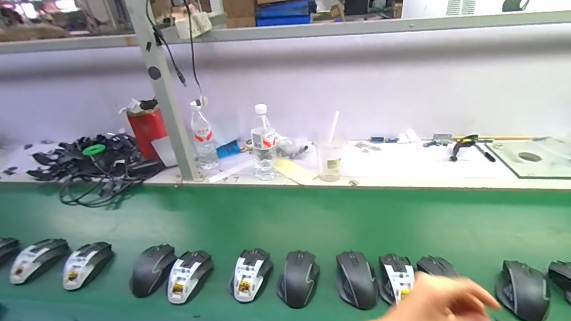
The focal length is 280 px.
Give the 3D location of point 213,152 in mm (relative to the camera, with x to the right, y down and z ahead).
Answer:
(-239, -25, 937)

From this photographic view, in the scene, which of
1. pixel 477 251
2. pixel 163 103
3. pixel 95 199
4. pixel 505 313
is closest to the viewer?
pixel 505 313

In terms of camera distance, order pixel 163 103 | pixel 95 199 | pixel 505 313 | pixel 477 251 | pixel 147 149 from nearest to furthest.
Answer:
pixel 505 313, pixel 477 251, pixel 163 103, pixel 95 199, pixel 147 149

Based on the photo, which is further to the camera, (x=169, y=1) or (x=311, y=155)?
(x=311, y=155)

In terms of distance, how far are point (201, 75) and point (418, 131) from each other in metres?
0.767

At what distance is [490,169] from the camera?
2.768 ft

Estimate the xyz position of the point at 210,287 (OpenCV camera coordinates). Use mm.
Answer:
(-154, 261, 579)

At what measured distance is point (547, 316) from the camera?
0.482m

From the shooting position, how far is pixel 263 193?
84.5cm

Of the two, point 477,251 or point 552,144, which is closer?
point 477,251

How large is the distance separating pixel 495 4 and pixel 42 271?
1467 mm

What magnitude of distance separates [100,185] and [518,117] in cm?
138.7

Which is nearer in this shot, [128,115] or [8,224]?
[128,115]

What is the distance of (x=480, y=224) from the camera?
66.7 centimetres

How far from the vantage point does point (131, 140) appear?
113.6cm

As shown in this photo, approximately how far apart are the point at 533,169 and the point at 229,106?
96.4 cm

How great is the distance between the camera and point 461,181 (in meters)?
0.823

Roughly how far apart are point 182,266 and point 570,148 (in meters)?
1.207

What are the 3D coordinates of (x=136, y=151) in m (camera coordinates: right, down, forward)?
(-0.557, -0.034, 1.060)

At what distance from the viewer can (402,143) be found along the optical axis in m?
1.008

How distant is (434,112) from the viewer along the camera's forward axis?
979 mm

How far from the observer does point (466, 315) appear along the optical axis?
1.054 feet

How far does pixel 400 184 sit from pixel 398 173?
0.165ft
